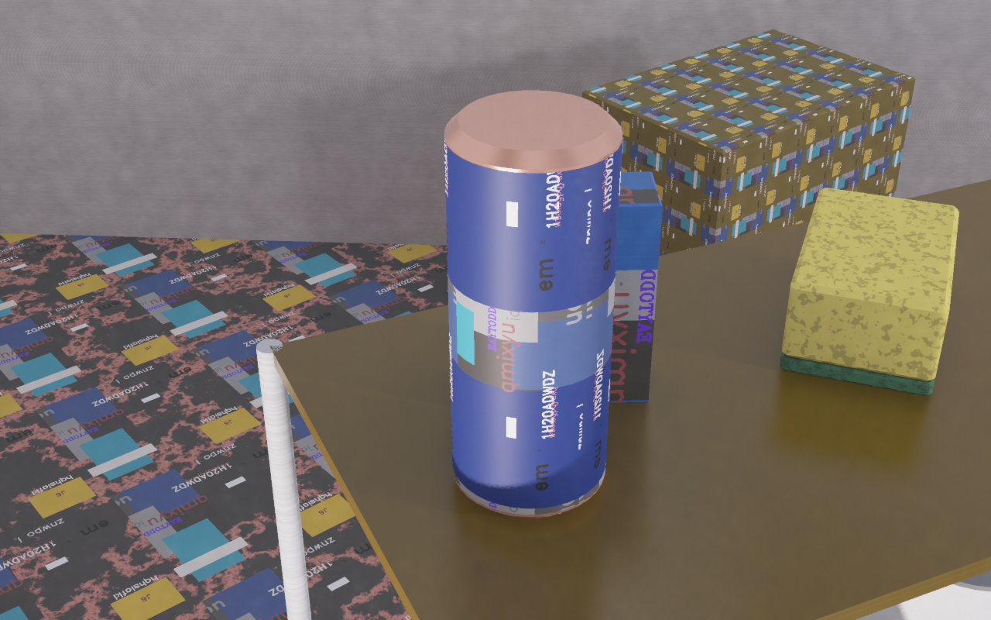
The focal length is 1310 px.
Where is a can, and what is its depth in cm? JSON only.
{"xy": [531, 297], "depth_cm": 38.7}
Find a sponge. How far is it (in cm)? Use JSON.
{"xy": [872, 291], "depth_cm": 48.6}
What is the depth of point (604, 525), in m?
0.434
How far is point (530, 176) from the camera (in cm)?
36.7
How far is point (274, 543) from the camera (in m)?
2.429
